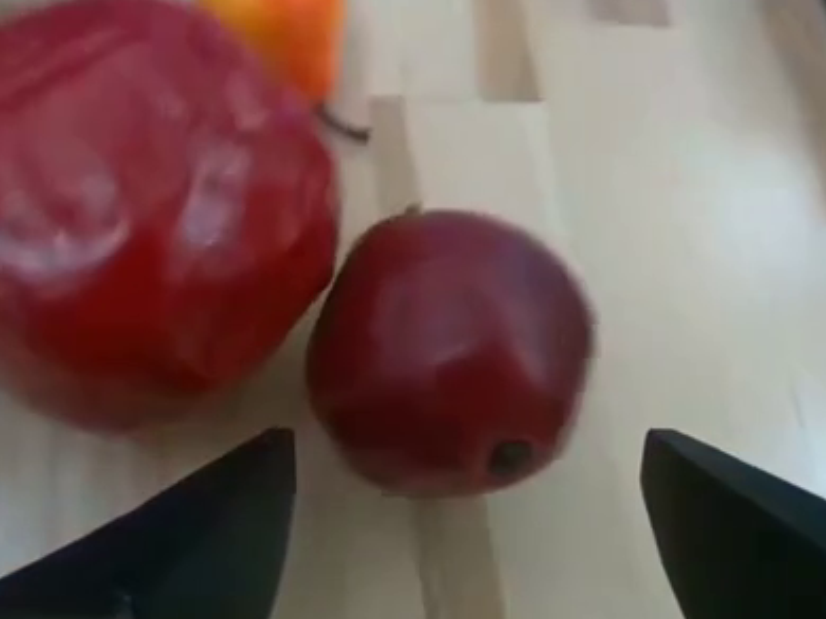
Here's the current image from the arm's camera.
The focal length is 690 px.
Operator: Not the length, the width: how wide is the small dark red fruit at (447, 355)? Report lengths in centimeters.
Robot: That'd be about 4.0 centimeters.
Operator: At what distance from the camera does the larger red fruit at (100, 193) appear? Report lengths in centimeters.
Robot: Looks like 8.0 centimeters.
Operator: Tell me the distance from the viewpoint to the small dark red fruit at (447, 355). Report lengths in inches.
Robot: The camera is 3.7 inches from the small dark red fruit at (447, 355).
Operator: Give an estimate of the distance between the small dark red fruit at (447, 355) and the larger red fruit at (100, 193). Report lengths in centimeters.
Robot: Estimated: 4.7 centimeters.
